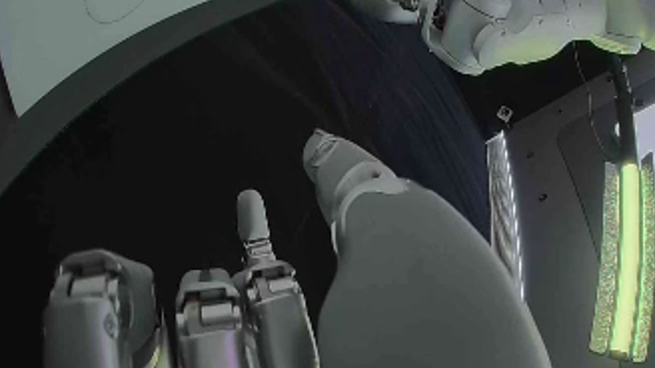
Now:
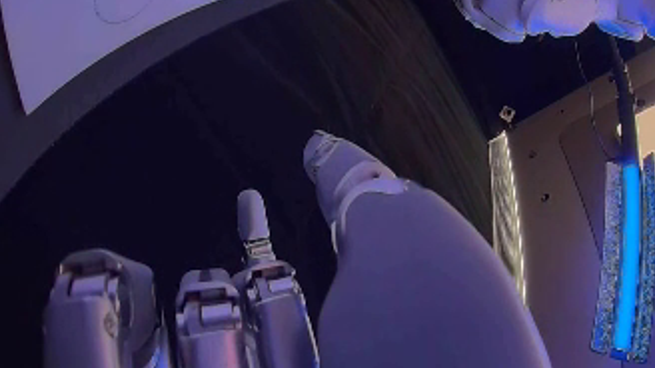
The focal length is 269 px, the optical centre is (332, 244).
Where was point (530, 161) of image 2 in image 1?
[527, 161]
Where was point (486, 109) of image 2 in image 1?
[483, 109]
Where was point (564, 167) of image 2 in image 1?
[562, 167]
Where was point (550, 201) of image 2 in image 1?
[548, 201]
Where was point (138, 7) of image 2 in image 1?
[130, 6]
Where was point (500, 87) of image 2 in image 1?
[497, 86]
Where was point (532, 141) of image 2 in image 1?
[529, 141]
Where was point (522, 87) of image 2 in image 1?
[520, 87]
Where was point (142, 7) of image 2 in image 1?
[135, 6]
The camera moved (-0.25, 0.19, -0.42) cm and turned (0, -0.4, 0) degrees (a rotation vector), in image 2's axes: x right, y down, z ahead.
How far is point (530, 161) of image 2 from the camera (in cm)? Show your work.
Same point in image 1: (527, 161)
Lens distortion: too large to triangulate
Estimated depth ≈ 212.1 cm
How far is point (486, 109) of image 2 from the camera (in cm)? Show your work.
Same point in image 1: (483, 109)
Lens distortion: too large to triangulate
Estimated depth ≈ 264.0 cm
